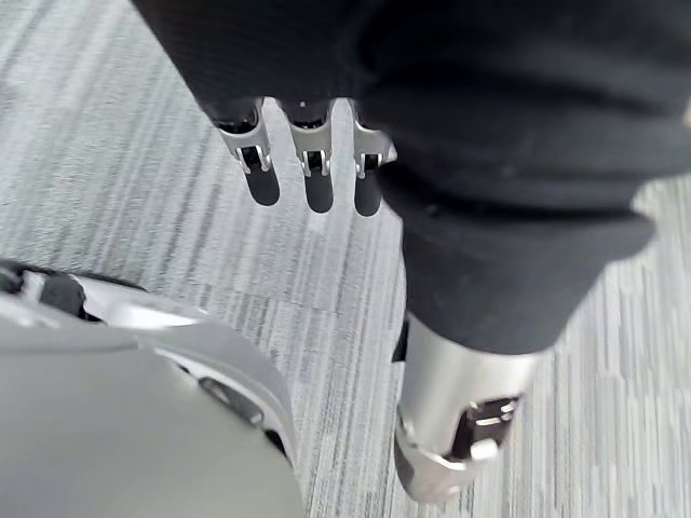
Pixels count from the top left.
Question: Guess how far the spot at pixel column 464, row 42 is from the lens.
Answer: 1.3 inches

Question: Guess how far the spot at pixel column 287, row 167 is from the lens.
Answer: 25.1 inches

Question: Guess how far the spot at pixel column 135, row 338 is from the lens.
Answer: 7.2 inches

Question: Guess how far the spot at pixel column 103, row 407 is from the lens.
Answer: 5.1 inches

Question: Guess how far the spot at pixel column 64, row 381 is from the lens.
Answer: 4.9 inches

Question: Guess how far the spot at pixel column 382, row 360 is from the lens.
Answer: 27.4 inches

